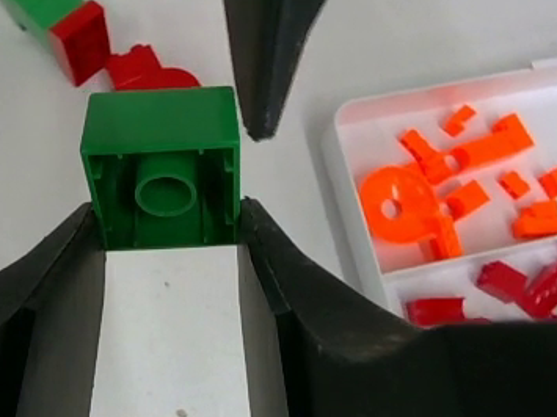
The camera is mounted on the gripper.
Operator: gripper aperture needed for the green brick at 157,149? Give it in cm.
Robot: 3.3 cm
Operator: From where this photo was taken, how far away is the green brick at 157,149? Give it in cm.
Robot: 13.1 cm
